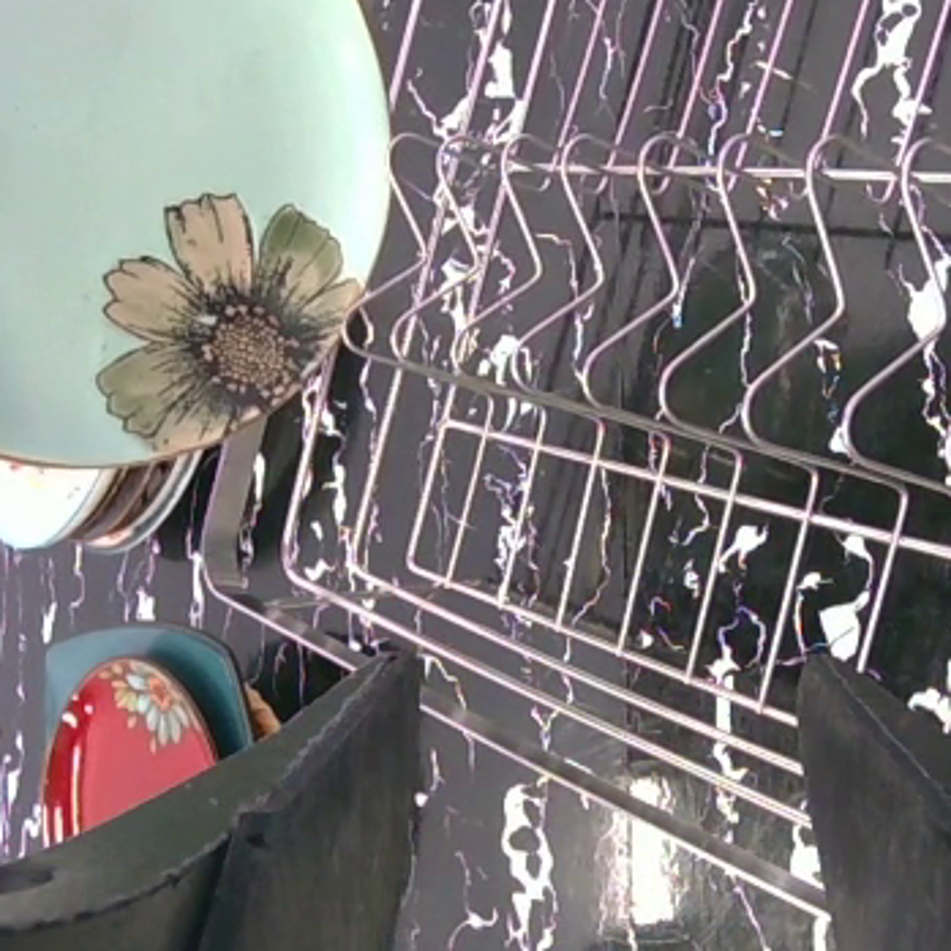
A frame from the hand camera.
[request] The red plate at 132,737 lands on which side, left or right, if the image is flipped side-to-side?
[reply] right
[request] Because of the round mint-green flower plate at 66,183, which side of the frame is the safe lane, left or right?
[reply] right
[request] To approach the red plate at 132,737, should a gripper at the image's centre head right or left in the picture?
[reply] left
